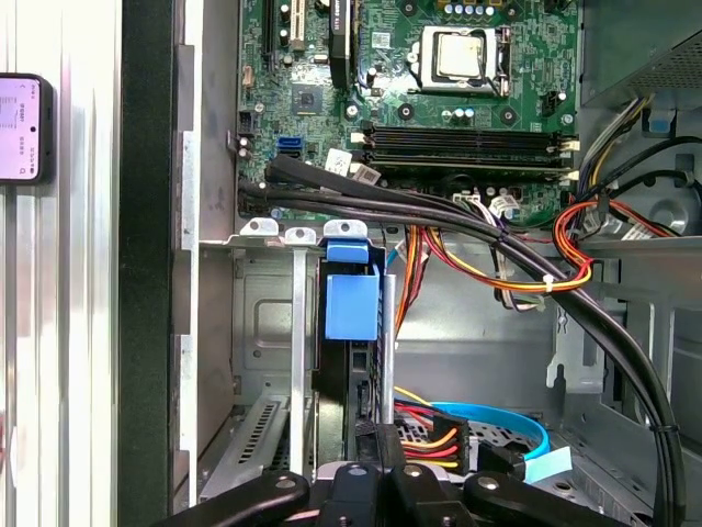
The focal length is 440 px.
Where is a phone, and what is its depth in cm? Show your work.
Position in the image: (27, 120)
Opposite edges: (27, 74), (27, 183)
Size in pixels = 183 − 74 = 109 px
Real size ≈ 7.8 cm
Distance = focal length × real size / size in pixels = 440 × 7.8 / 109 = 31.5 cm
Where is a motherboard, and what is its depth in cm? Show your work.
Position in the image: (444, 98)
Opposite edges: (239, 111), (575, 111)
Size in pixels = 575 − 239 = 336 px
Real size ≈ 24.3 cm
Distance = focal length × real size / size in pixels = 440 × 24.3 / 336 = 31.8 cm
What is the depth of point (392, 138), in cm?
30.6
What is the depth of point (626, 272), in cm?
25.6
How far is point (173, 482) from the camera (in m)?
0.162
